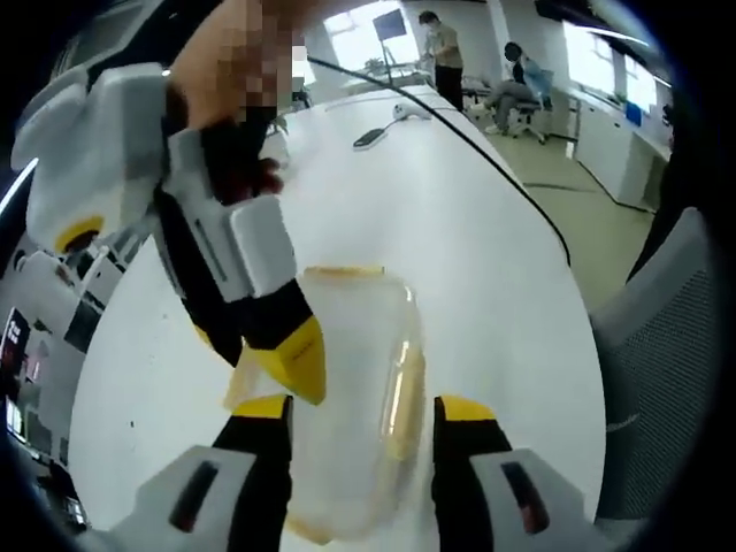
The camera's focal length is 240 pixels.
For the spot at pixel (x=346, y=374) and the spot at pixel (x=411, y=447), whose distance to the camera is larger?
spot at pixel (x=346, y=374)
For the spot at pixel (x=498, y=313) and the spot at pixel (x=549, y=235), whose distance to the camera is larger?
spot at pixel (x=549, y=235)
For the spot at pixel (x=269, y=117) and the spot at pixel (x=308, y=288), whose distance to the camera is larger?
spot at pixel (x=308, y=288)
